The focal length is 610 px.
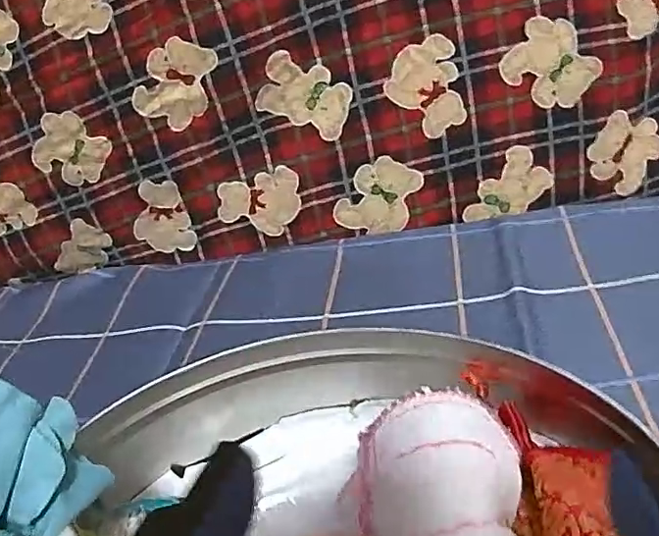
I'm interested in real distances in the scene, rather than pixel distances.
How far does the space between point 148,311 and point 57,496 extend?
304 mm

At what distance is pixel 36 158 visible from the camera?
471mm

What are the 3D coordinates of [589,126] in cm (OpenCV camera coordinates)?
(19.9, -11.3, 42.8)

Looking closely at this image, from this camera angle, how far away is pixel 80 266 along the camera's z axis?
54.3 centimetres

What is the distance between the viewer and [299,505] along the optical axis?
264 millimetres

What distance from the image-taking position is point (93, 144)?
0.47 meters

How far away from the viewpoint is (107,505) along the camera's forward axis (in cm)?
26.4

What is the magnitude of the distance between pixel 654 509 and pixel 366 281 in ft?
1.18

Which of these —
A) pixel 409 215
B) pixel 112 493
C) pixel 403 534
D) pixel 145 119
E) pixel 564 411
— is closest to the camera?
pixel 403 534

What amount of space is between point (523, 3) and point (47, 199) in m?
0.42

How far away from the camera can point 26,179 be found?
48.3cm

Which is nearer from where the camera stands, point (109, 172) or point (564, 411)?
point (564, 411)

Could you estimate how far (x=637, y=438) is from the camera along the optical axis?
18.3cm

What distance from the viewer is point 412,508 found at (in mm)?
166

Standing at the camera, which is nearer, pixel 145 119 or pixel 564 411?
pixel 564 411

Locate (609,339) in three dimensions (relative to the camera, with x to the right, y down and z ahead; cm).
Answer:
(16.3, 4.1, 32.4)

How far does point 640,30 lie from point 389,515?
389mm

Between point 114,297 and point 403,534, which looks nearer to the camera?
point 403,534

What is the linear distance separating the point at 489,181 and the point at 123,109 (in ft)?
0.98

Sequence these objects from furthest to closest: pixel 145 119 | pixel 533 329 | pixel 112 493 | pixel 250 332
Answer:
1. pixel 145 119
2. pixel 250 332
3. pixel 533 329
4. pixel 112 493

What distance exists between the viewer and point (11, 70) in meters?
0.42

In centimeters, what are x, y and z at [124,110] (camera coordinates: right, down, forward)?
(-16.6, -12.4, 44.9)

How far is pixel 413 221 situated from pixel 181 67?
0.23 m
